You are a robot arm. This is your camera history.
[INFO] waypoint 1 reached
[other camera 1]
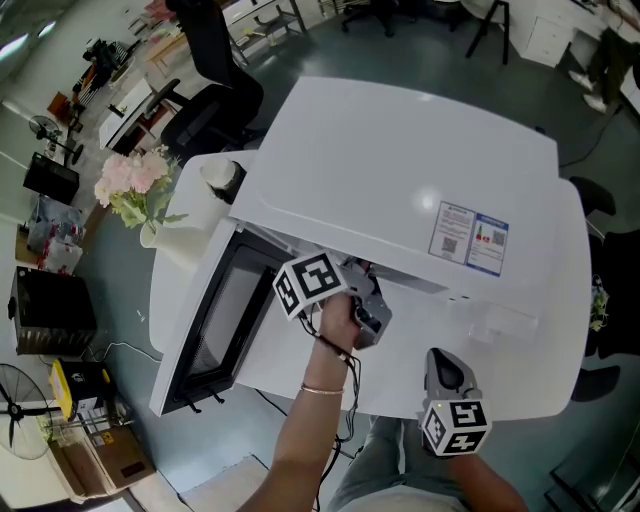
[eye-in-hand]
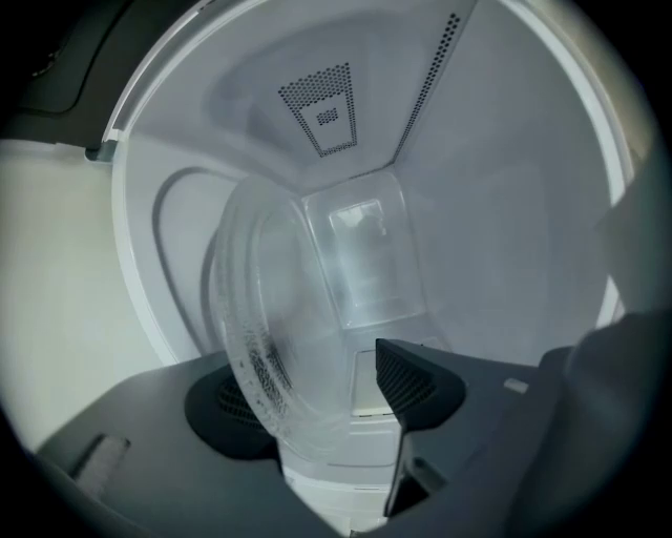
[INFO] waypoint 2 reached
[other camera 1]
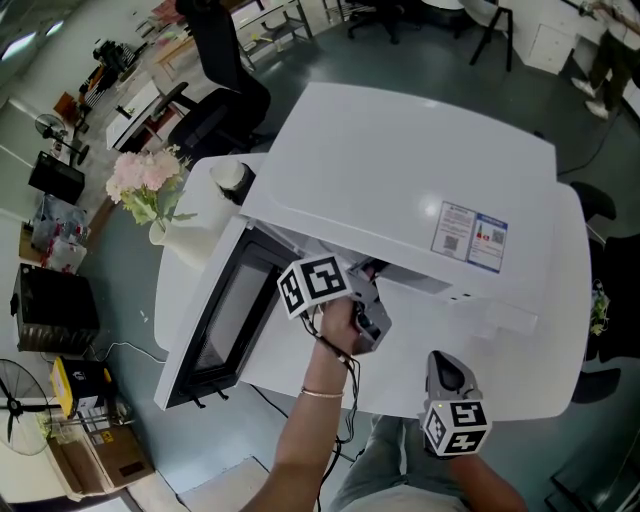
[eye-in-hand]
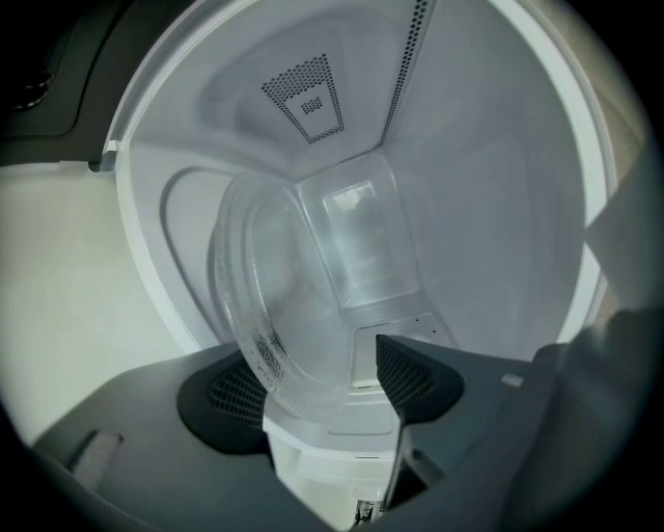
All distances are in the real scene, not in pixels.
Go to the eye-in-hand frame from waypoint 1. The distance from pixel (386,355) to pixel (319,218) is two hundred fifty-two millimetres.
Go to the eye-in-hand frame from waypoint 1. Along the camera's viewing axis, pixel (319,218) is two hundred eighty millimetres out.
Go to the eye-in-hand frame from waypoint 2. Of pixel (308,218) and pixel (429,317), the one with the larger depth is pixel (308,218).
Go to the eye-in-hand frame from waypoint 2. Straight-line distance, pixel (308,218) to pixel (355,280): one hundred fifty-one millimetres.
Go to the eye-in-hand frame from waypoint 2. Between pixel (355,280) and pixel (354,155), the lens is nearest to pixel (354,155).
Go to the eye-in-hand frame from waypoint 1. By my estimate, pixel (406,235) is two hundred fifty-eight millimetres from the camera.
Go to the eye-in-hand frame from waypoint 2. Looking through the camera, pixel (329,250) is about three hundred four millimetres away.
